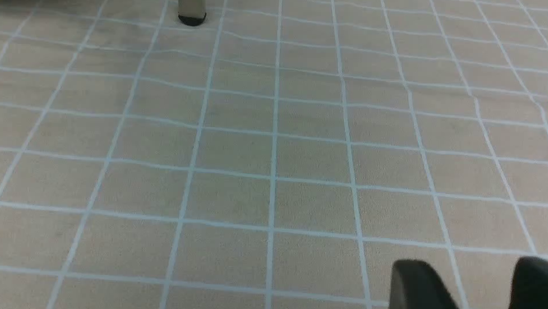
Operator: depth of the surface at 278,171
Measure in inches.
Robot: Roughly 12.0 inches
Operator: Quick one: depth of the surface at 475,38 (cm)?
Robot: Roughly 45.2 centimeters
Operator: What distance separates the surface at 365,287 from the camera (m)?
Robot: Roughly 0.254 meters
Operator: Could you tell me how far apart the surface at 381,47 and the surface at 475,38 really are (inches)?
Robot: Roughly 3.5 inches
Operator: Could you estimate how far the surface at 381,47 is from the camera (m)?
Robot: Roughly 0.422 meters
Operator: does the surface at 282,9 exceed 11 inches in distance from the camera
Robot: Yep
